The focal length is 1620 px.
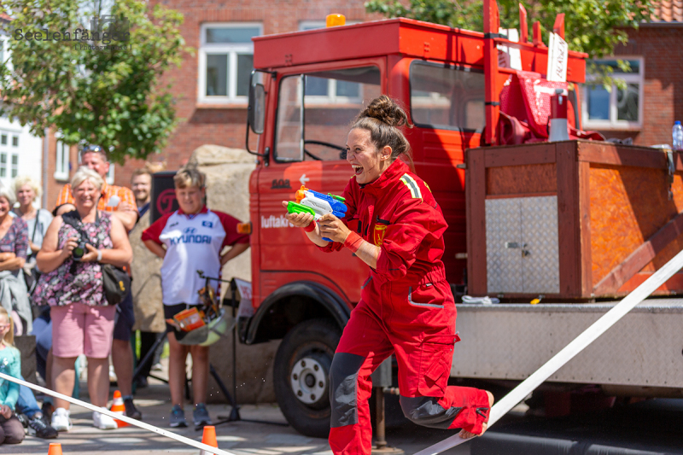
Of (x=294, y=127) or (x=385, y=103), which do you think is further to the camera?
(x=294, y=127)

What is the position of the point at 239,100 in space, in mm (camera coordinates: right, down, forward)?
(-2287, -2852, 36373)

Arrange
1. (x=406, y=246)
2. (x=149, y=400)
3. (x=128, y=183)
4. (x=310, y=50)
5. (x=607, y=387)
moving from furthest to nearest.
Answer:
1. (x=128, y=183)
2. (x=149, y=400)
3. (x=310, y=50)
4. (x=607, y=387)
5. (x=406, y=246)

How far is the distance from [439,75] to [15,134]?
34.0 meters

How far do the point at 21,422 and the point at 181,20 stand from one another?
12512mm

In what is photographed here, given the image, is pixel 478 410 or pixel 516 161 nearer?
pixel 478 410

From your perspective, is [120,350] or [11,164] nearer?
[120,350]

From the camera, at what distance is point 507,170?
10.4m

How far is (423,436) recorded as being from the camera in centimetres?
1207

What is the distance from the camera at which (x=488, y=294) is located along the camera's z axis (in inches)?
414

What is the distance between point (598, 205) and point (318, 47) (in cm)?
295

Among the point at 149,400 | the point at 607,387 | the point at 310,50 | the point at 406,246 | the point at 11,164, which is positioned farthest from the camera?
the point at 11,164

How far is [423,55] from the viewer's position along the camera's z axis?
1138 centimetres

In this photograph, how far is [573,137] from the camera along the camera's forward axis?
37.2 ft

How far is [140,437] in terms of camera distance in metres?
12.3

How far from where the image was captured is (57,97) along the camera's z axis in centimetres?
2095

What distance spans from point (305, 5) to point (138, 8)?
45.6 feet

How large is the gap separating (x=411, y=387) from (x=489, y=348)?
2615 mm

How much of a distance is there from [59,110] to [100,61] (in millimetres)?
854

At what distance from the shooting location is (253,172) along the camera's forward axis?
41.7 ft

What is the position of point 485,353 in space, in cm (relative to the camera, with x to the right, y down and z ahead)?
(89, 78, 1002)

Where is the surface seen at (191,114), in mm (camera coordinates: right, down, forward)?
(-3339, -2512, 36155)

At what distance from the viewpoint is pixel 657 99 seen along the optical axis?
117 feet
